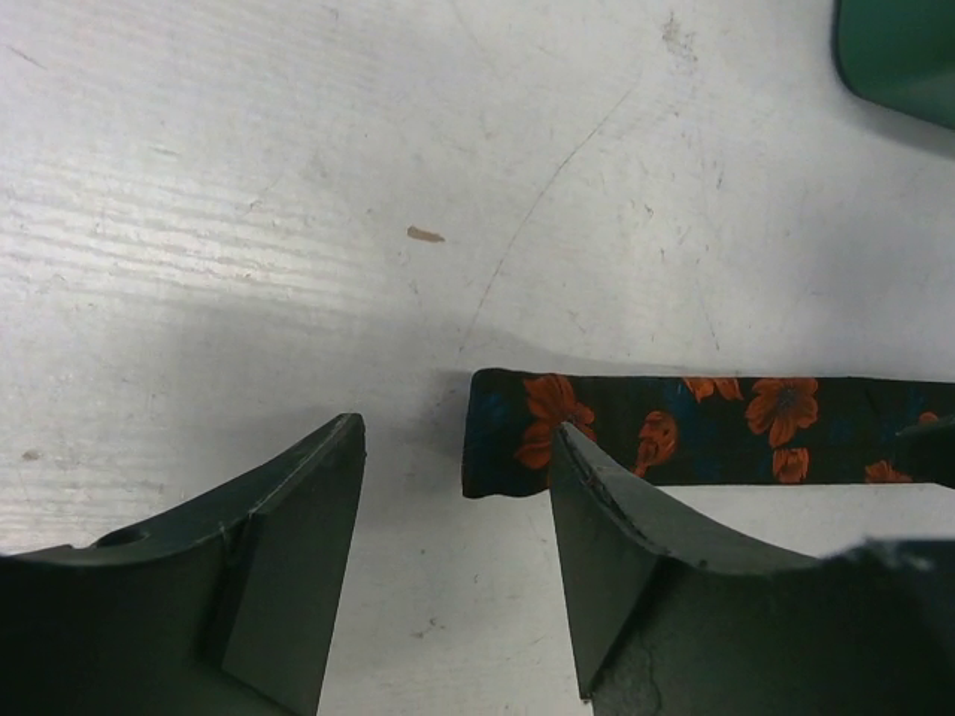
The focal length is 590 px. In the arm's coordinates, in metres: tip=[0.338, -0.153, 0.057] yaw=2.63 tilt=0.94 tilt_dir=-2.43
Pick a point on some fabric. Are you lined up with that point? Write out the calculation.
Fabric: at (678, 431)
Where the gripper would land if it went straight down: (403, 414)
Gap right in the image ≈ 0.098 m
Gap up in the image ≈ -0.008 m
Image right, in the arm's axes = (cos(yaw), sin(yaw)) = (cos(2.63), sin(2.63)) = (-0.872, 0.490)
Image up, in the arm's axes = (-sin(yaw), cos(yaw)) = (-0.490, -0.872)
Move = gap right × image right + gap up × image up = 0.098 × (-0.872, 0.490) + (-0.008) × (-0.490, -0.872) = (-0.082, 0.055) m
Target = tip + move = (0.338, -0.153) + (-0.082, 0.055) = (0.256, -0.098) m
Length of the move = √((-0.082)² + 0.055²) = 0.099 m
Lined up (within 0.02 m)? 0.099 ≥ 0.02, so no
